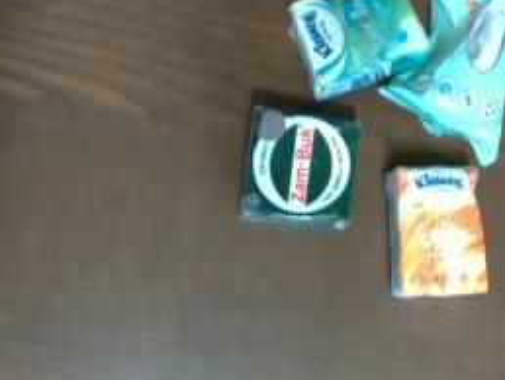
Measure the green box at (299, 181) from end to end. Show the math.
Physical span ≈ 6.3 cm
Edge pixels: (294, 223), (308, 114)
Span in the image = sqrt((308 - 294)^2 + (223 - 114)^2) = 110 px
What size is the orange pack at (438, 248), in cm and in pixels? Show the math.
Physical span ≈ 7.2 cm
Edge pixels: (433, 167), (441, 294)
Span in the image = sqrt((441 - 433)^2 + (294 - 167)^2) = 127 px
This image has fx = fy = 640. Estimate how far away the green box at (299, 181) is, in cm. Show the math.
Depth = focal length * physical span / span in the image = 640 * 6.3 / 110 = 36.7 cm
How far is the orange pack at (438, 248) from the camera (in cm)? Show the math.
Depth = focal length * physical span / span in the image = 640 * 7.2 / 127 = 36.3 cm
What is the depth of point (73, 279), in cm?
36.9
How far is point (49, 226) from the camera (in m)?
0.370
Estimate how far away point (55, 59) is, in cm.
37.6
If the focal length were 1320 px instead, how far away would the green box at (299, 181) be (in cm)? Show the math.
Depth = focal length * physical span / span in the image = 1320 * 6.3 / 110 = 75.6 cm
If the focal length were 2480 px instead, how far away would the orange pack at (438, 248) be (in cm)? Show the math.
Depth = focal length * physical span / span in the image = 2480 * 7.2 / 127 = 140.6 cm
